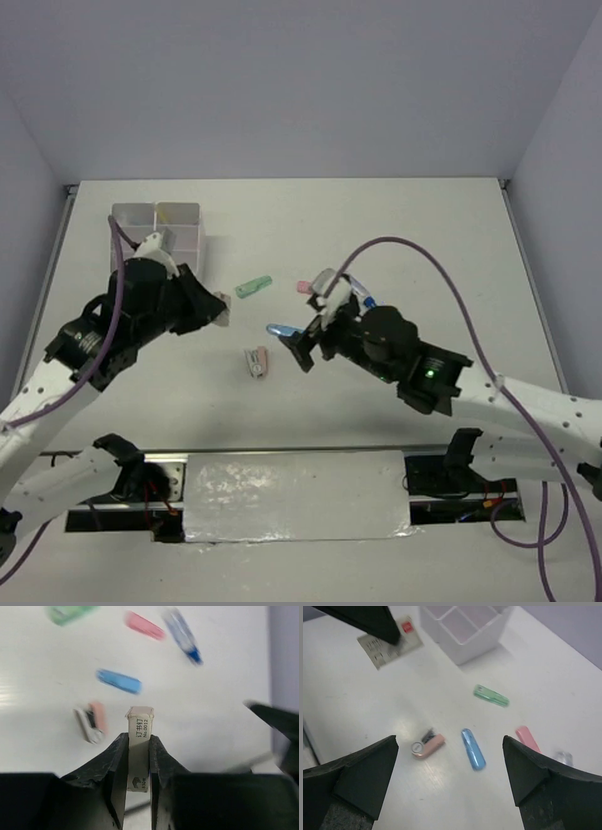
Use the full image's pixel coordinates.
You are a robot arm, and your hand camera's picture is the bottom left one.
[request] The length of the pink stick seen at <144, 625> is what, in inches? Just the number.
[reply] 3.6
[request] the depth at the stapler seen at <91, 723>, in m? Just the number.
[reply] 0.340
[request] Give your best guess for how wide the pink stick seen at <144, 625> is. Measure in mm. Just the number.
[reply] 29
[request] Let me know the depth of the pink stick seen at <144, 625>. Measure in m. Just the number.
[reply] 0.408
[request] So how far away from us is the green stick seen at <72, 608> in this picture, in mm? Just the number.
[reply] 332
